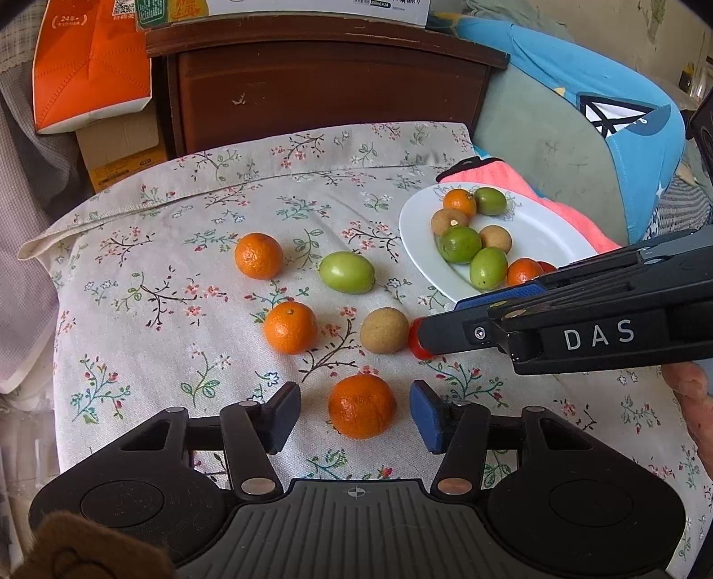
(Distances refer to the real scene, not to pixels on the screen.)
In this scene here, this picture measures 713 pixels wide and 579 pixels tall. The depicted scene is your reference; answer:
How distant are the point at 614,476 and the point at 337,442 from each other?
13.1 cm

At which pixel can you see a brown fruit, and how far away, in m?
(383, 330), 0.181 m

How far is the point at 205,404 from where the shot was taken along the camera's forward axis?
0.159 meters

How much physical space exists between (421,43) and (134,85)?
1.166 feet

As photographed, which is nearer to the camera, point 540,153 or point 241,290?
point 241,290

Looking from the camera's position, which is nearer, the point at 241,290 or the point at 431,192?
the point at 241,290

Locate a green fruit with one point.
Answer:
(347,272)

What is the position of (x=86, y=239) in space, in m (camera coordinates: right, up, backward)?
(-0.254, 0.051, -0.239)

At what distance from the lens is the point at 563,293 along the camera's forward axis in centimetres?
8.8

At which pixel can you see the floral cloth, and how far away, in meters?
(178, 249), 0.237 meters

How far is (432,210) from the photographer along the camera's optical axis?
0.294 m

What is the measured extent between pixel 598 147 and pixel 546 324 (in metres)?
0.412

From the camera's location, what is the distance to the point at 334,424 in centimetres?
14.8

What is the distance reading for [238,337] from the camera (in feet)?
0.629

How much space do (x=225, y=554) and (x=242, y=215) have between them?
0.276 metres

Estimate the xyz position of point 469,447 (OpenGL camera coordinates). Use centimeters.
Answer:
(2.9, -3.9, -7.5)

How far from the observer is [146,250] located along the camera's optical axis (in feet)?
0.772

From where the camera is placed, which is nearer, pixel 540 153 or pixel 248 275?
pixel 248 275

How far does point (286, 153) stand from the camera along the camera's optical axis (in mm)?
333

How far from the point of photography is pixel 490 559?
0.036 metres
